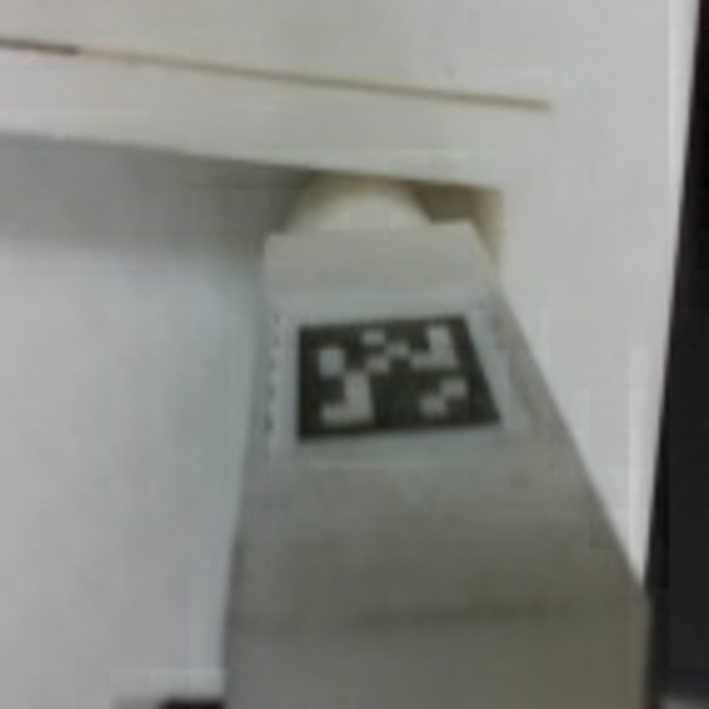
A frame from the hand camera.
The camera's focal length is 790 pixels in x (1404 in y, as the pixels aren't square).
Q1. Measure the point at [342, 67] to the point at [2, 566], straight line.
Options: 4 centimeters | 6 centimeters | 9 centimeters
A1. 9 centimeters

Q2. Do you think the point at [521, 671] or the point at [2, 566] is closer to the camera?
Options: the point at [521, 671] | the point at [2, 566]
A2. the point at [521, 671]

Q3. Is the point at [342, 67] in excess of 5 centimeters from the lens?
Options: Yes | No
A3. Yes

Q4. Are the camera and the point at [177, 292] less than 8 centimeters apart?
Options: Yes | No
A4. No

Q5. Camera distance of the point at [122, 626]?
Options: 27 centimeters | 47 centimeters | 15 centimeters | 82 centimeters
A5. 15 centimeters

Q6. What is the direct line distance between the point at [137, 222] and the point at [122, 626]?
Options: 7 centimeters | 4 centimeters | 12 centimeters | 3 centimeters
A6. 4 centimeters

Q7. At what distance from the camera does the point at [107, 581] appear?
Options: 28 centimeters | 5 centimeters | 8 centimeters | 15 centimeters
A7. 15 centimeters

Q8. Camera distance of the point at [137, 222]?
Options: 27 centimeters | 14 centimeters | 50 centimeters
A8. 14 centimeters

